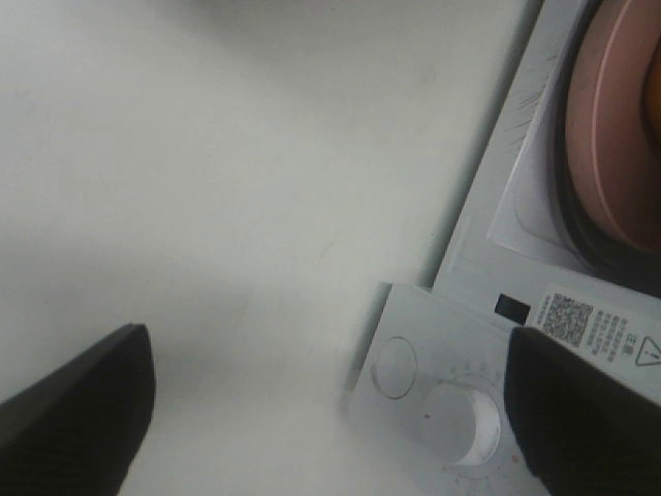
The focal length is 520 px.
**What's the depth to the point at 438,120?
Options: 7.7 cm | 34.1 cm | 16.2 cm | 71.7 cm**
34.1 cm

**Which sits in front relative to the camera, the point at 148,169 or the point at 300,291?
Options: the point at 300,291 | the point at 148,169**
the point at 148,169

**Taking depth into account, what's the distance between the point at 268,168 and the point at 570,315?
Options: 5.8 cm | 10.0 cm | 17.0 cm**
17.0 cm

**How far off is the point at 69,249 from whoever took this picture?
Options: 24.9 cm | 16.6 cm**
24.9 cm

**Along the viewing direction, how far away is the point at 118,271?
Options: 6.4 cm | 16.4 cm | 10.2 cm | 26.2 cm**
26.2 cm

**need distance the point at 69,249 to the point at 300,291
Options: 13.0 cm | 25.5 cm | 6.6 cm**
13.0 cm

**How far from the camera would you say the point at 570,315 is?
Options: 44.3 cm | 82.9 cm | 23.7 cm | 12.7 cm**
23.7 cm

**Now find how far the point at 118,271 is from the point at 148,169.
Options: 8.0 cm | 5.4 cm | 2.4 cm | 3.6 cm**
5.4 cm

